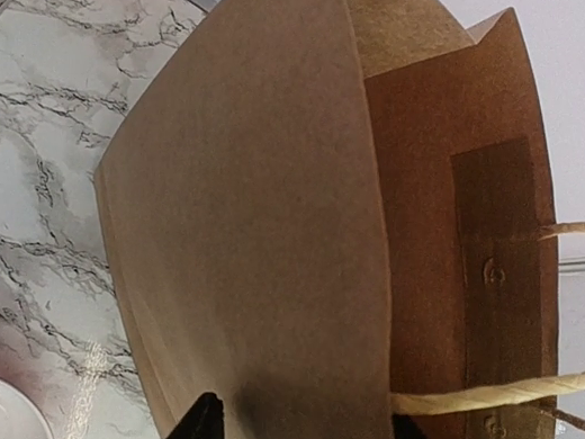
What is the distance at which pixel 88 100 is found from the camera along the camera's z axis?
0.305 metres

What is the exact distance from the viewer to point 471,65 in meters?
0.143

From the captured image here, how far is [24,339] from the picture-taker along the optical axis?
0.821ft

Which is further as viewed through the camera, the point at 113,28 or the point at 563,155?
the point at 563,155

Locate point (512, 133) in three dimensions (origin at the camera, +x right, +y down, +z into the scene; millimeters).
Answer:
(93, -36, 139)

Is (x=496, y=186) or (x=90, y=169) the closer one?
(x=496, y=186)

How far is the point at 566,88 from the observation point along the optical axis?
1.233ft

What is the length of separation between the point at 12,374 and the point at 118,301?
4.64 inches

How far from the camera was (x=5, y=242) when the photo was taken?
0.251 meters

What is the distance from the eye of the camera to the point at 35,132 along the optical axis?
0.273 meters

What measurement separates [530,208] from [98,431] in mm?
362

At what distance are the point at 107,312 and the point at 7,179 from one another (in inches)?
5.68

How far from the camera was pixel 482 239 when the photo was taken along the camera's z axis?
0.512 ft

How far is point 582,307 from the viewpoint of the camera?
74.8cm

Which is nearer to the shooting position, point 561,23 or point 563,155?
point 561,23

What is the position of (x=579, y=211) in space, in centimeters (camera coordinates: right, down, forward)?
(56.3, -1.3, 59.9)

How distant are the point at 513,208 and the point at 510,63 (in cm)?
6.2

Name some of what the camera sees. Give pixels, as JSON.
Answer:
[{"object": "cord handle", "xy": [487, 390]}]
